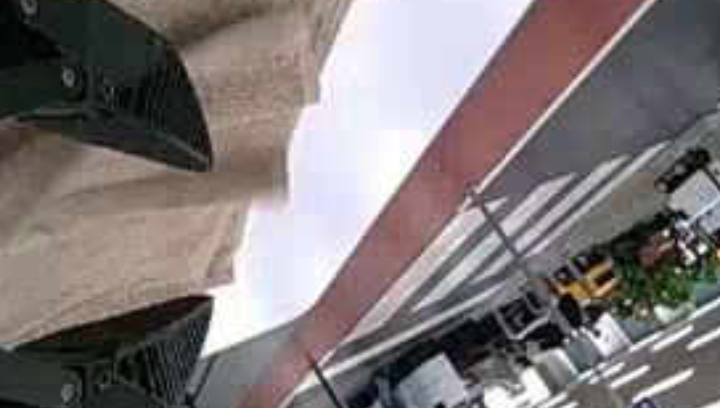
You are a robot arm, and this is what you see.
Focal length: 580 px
Please estimate how far the towel at pixel (247,78) lies from the spot at pixel (541,207). No need to be exact. approx. 501 cm
Please estimate how far the spot at pixel (586,295) lies from the spot at pixel (125,207). No need to be exact. approx. 919 cm
Please estimate how far the spot at pixel (716,393) lies from the spot at pixel (573,46). No need to be exact. approx. 603 cm
